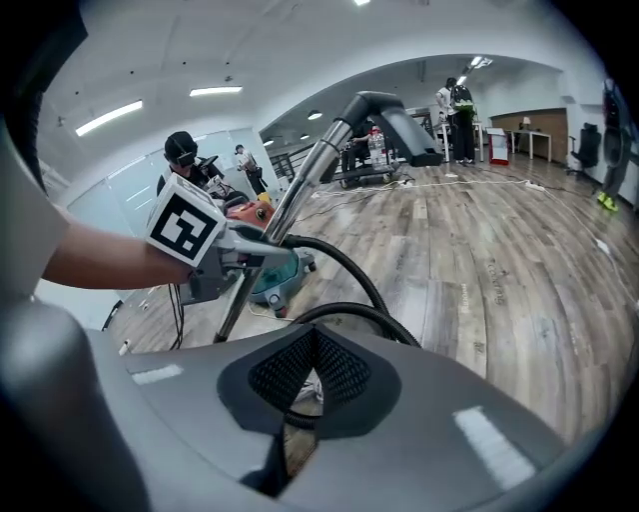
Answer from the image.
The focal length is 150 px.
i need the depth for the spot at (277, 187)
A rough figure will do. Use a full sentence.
The range from the camera to the spot at (277, 187) is 523 cm.
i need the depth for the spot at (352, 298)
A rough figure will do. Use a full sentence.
The range from the camera to the spot at (352, 298) is 56 cm.
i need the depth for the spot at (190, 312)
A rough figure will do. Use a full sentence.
The range from the camera to the spot at (190, 312) is 77 cm.
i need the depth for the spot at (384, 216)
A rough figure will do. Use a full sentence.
The range from the camera to the spot at (384, 216) is 105 cm.
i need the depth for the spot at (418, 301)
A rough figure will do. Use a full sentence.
The range from the camera to the spot at (418, 301) is 45 cm.
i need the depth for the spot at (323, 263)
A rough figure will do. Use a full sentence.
The range from the camera to the spot at (323, 263) is 81 cm.
